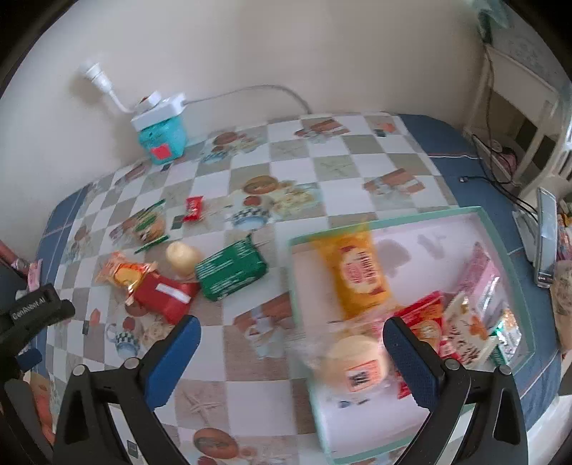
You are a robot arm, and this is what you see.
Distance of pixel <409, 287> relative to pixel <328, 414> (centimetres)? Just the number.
15.9
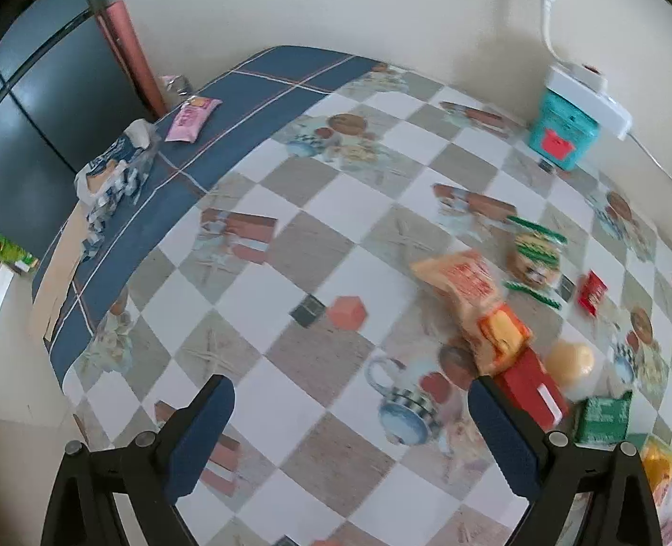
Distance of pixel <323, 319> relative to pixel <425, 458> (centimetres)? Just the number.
13.6
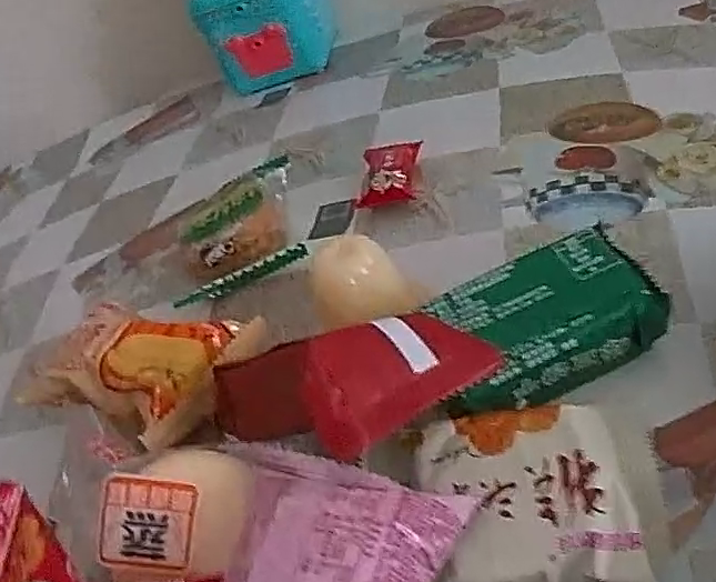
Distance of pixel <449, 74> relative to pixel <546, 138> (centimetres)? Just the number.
10.4
